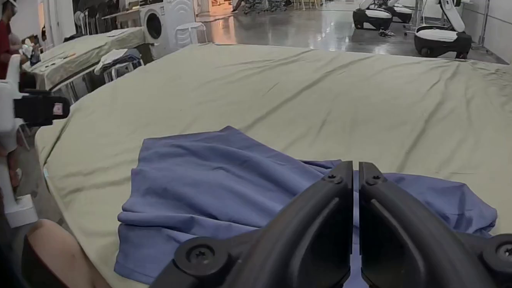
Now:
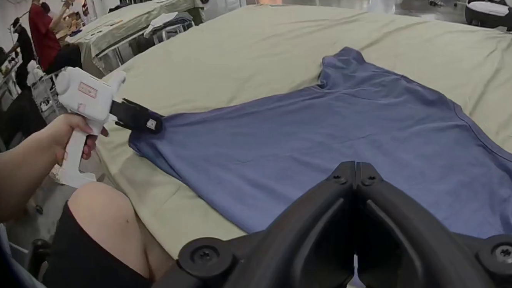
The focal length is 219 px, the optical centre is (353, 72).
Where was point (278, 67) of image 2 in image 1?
[216, 114]
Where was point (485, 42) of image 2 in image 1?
[429, 74]
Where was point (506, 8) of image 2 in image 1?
[454, 34]
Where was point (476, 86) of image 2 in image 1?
[416, 122]
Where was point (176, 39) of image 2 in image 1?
[124, 79]
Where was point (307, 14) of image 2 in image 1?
[252, 54]
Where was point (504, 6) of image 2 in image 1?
[452, 31]
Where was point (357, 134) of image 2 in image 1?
[290, 185]
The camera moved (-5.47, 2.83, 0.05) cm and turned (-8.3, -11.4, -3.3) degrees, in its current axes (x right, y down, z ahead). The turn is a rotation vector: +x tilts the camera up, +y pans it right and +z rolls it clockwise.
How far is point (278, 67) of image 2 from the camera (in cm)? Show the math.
In image 1: (216, 114)
Lens distortion: too large to triangulate
Depth ≈ 57.8 cm
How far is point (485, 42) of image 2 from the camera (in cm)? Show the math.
In image 1: (429, 74)
Lens distortion: too large to triangulate
Depth ≈ 77.4 cm
